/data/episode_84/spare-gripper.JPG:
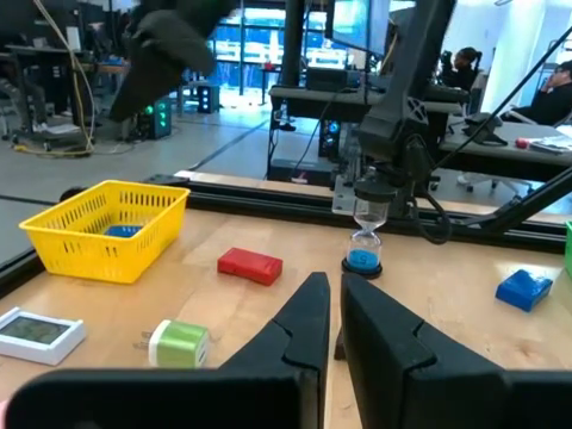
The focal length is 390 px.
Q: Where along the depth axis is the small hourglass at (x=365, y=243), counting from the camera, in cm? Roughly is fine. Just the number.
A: 42
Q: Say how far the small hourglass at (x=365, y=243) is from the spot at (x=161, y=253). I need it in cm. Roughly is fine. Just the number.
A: 23
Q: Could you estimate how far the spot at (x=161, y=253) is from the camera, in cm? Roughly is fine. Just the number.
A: 44
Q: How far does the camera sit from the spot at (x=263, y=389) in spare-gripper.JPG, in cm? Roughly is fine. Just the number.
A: 4
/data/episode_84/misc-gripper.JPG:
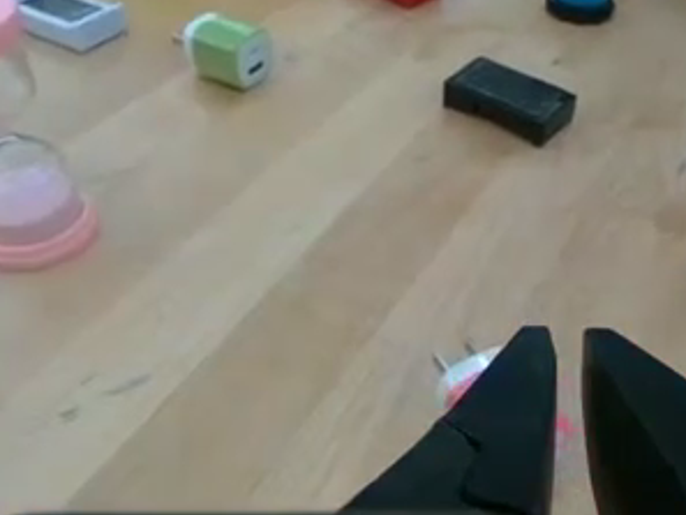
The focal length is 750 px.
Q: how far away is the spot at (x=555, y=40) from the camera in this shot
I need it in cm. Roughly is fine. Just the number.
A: 44
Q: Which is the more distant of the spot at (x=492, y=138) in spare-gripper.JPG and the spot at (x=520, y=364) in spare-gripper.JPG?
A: spot at (x=492, y=138) in spare-gripper.JPG
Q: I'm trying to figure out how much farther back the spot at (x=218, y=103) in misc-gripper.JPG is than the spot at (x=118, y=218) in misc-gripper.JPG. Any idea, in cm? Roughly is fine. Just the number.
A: 6
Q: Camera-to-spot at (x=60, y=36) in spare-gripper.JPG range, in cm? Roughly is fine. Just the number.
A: 342
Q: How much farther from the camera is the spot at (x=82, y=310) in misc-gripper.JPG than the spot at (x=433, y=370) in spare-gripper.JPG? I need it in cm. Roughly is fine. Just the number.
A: 25
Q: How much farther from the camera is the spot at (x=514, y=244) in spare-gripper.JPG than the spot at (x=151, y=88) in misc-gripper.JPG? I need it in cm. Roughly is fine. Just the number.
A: 9
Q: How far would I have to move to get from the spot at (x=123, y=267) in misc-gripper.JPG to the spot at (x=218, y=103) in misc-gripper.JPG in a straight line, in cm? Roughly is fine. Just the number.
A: 12
